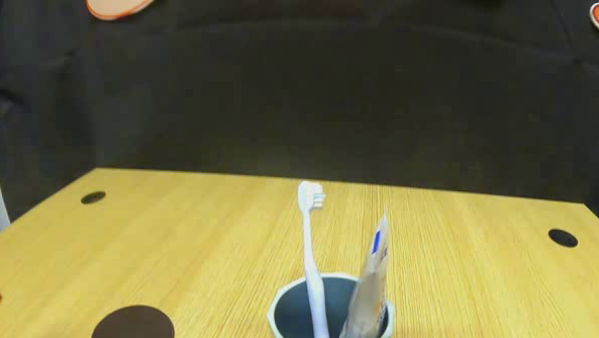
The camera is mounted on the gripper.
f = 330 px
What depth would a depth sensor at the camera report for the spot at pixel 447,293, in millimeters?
295
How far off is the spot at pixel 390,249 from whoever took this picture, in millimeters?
386
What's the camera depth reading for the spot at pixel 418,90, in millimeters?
441
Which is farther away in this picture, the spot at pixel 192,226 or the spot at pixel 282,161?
spot at pixel 282,161
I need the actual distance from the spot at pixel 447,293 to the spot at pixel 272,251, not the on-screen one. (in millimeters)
215
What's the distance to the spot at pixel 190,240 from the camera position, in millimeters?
411
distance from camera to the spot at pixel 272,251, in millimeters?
383
